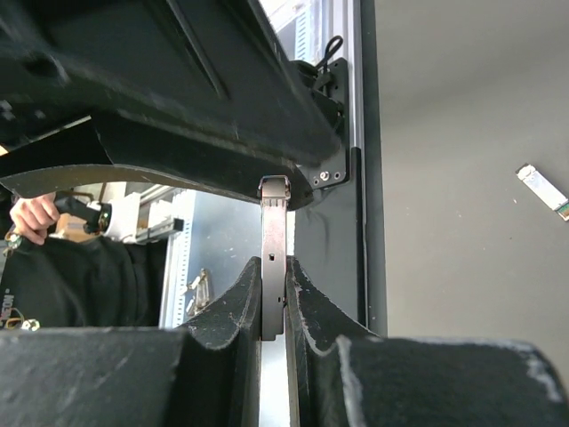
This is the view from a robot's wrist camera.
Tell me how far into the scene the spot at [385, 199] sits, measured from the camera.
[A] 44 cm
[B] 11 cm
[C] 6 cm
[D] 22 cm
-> A
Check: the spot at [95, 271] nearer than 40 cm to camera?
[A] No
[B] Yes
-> A
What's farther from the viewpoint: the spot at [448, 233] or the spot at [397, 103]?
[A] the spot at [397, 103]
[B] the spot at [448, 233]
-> A
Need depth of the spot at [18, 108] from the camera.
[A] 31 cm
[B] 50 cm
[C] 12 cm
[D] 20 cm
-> C
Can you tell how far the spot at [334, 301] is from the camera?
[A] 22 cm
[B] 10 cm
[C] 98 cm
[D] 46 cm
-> D
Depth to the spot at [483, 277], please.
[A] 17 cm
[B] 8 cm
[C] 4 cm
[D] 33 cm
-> D
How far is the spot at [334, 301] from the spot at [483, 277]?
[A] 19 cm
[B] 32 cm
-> A
